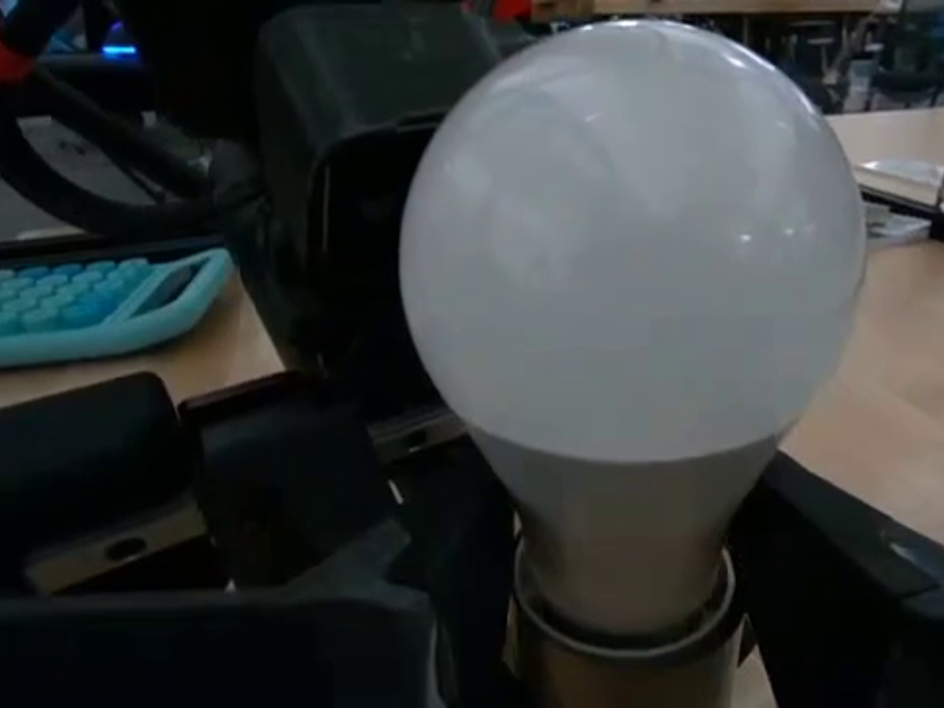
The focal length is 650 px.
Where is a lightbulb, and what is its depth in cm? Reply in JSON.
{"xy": [636, 256], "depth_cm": 5.9}
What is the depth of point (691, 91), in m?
0.062
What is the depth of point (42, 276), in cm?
39.7
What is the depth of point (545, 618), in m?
0.094
